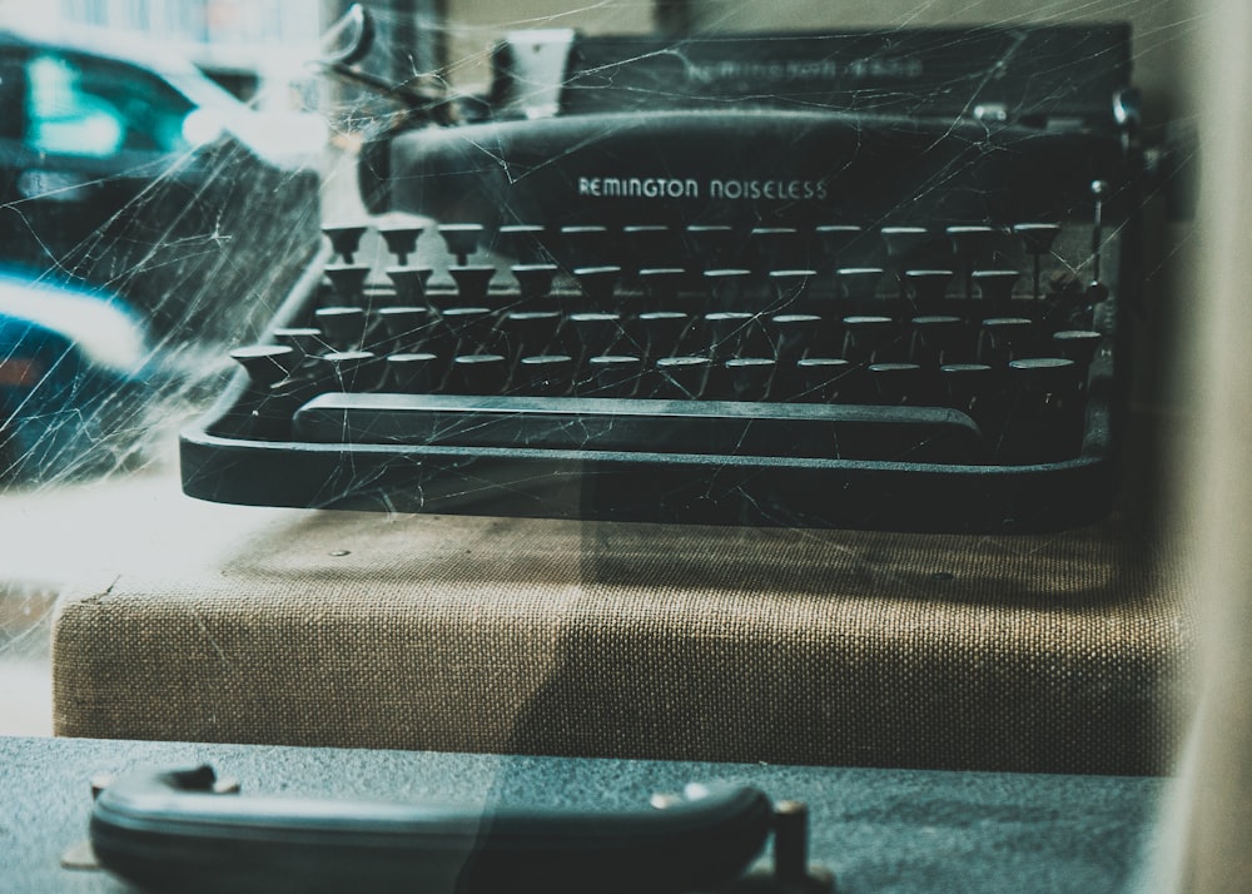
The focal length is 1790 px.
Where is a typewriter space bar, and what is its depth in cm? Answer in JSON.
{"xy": [644, 428], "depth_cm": 50.7}
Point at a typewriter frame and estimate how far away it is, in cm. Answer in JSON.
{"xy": [684, 472], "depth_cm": 50.2}
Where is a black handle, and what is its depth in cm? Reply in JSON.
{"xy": [417, 842], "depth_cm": 38.8}
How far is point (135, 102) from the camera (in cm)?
52.7
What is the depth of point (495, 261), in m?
0.575
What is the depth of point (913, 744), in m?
0.459
